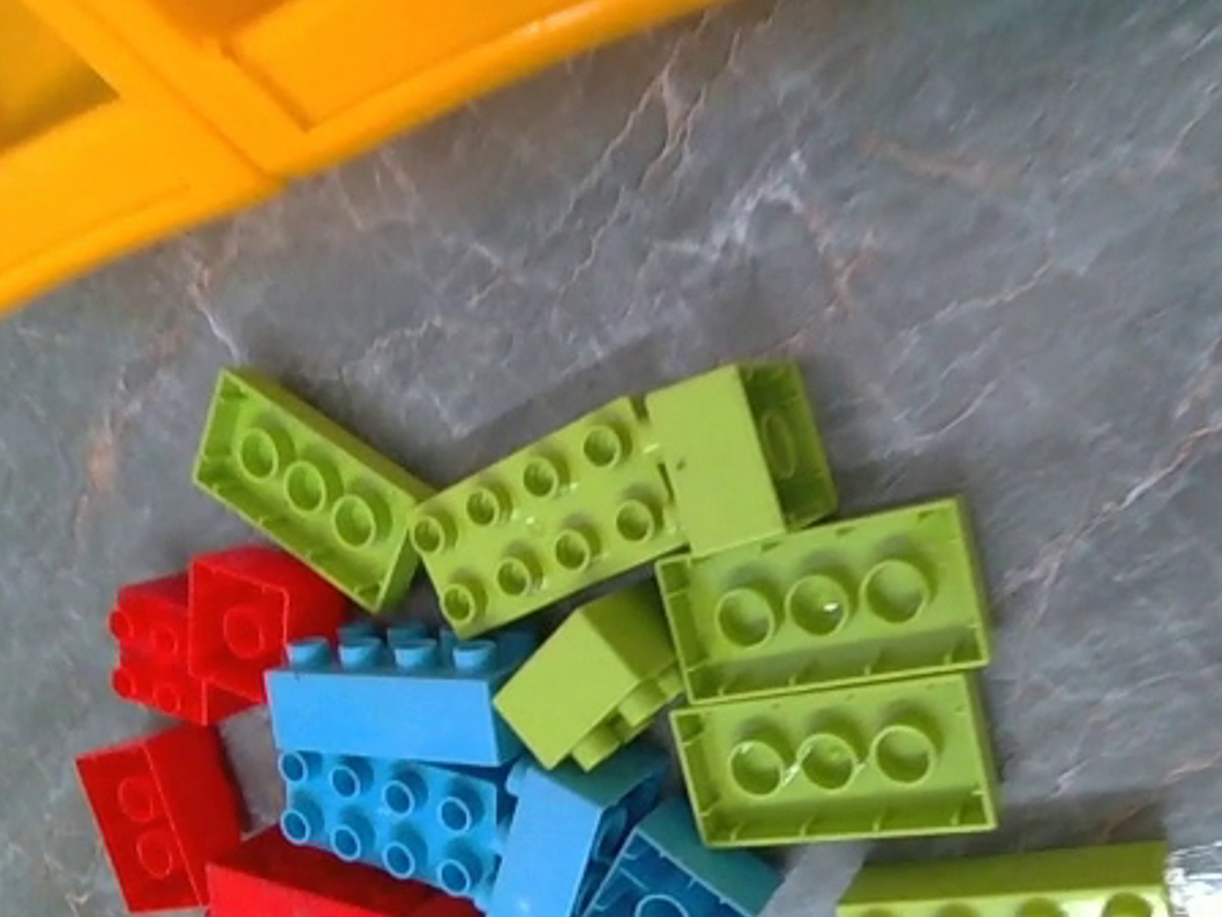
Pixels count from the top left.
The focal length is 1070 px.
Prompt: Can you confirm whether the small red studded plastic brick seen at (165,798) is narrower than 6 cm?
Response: yep

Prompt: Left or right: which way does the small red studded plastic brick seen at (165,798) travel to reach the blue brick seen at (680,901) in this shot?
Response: right

